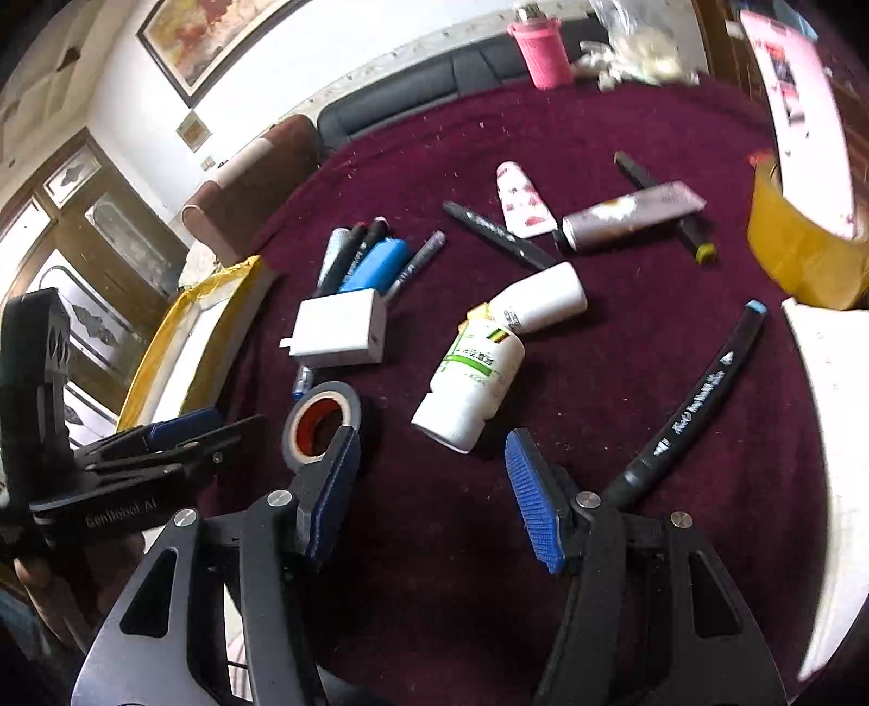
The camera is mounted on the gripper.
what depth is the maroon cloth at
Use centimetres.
11.8 cm
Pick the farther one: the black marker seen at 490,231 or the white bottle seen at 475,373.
the black marker
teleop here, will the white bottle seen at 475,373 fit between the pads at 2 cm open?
no
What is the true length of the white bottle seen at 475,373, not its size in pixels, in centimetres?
5.9 cm
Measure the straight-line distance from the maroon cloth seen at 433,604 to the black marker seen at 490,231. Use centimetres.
23.6 cm
